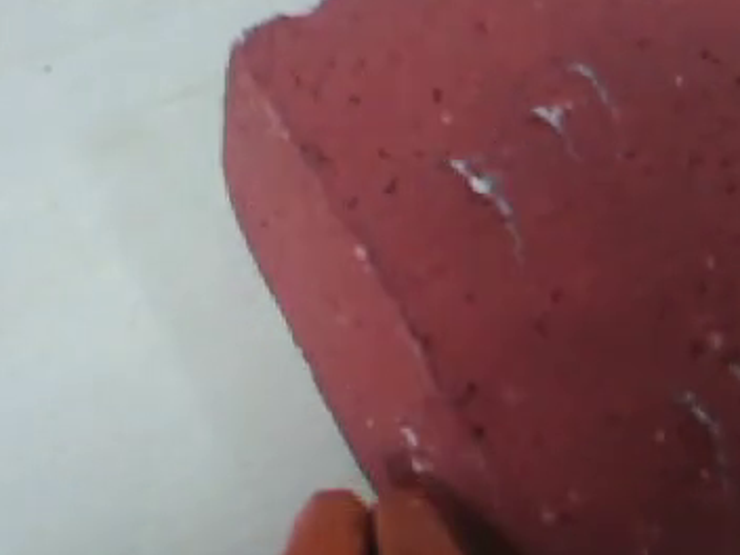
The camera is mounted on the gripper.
As far as I can tell, pixel <585, 289> is 11.1 cm from the camera.
As far as I can tell, pixel <410, 30> is 12.1 cm from the camera.
In the real scene, pixel <732, 537> and pixel <410, 30> are separated by 6.5 cm, point to point.
Taking depth into account, pixel <286, 339> and pixel <274, 354> are 0.3 cm apart.
As far as I can tell, pixel <732, 537> is 10.3 cm from the camera.
Of pixel <720, 331> and pixel <286, 339>, the lower depth value goes to pixel <720, 331>.
Between pixel <633, 76> and pixel <274, 354>, the one more in the foreground is pixel <633, 76>.
